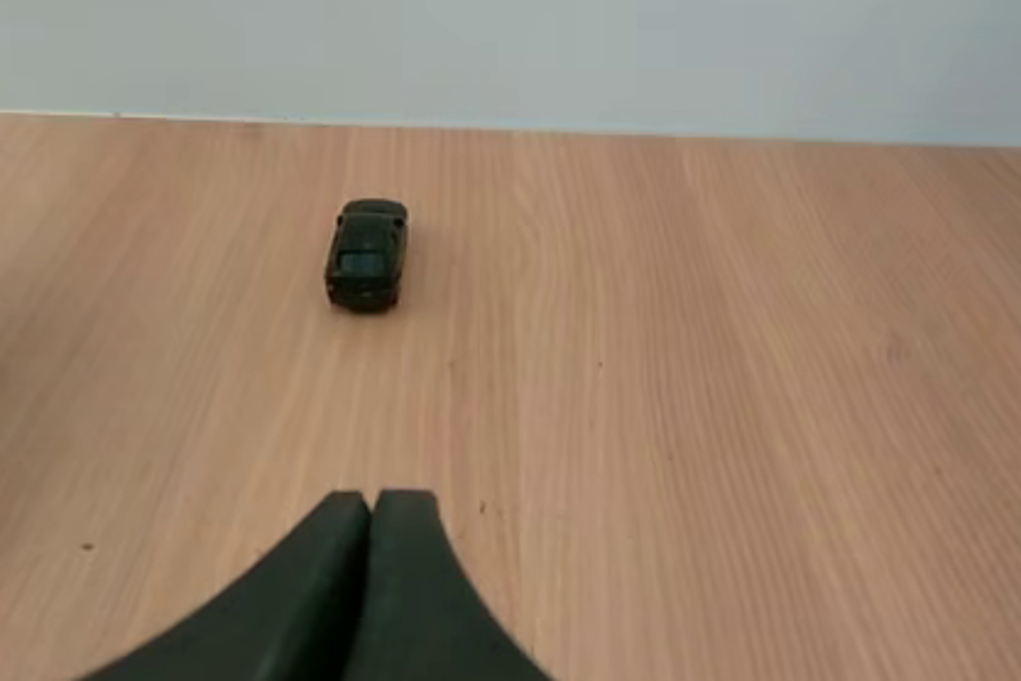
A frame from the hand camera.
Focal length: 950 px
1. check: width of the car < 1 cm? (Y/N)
N
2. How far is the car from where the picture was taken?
35.9 cm
